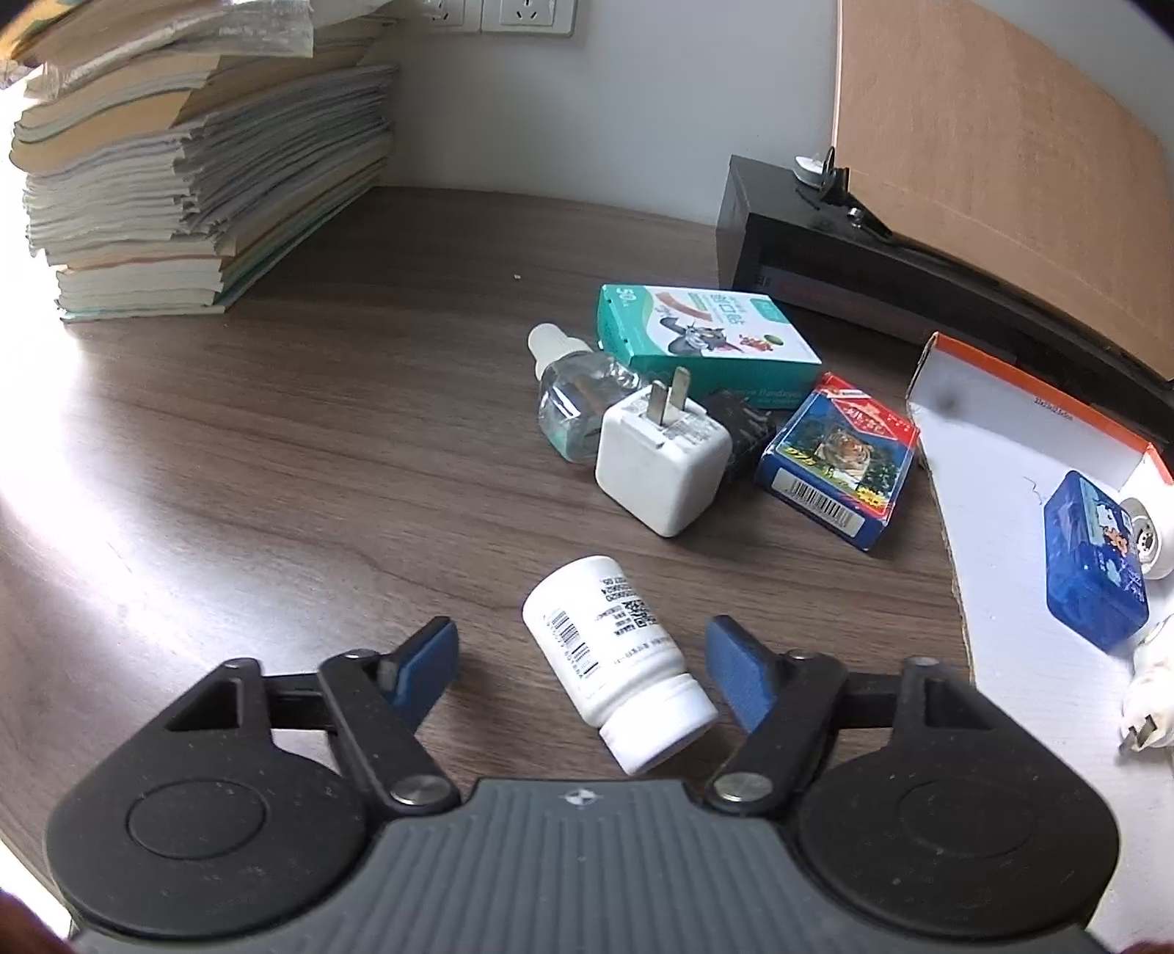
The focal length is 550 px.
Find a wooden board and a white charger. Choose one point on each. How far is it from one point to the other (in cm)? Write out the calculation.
Wooden board: at (976, 140), depth ≈ 25.0 cm
White charger: at (662, 459), depth ≈ 17.7 cm
Offset across the image ≈ 35.3 cm
Depth offset = 25.0 - 17.7 = 7.3 cm
Straight-line distance = √(offset across the image² + depth offset²) = √(35.3² + 7.3²) = 36.0 cm
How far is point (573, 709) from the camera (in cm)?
15.4
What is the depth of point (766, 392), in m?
0.247
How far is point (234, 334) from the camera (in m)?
0.273
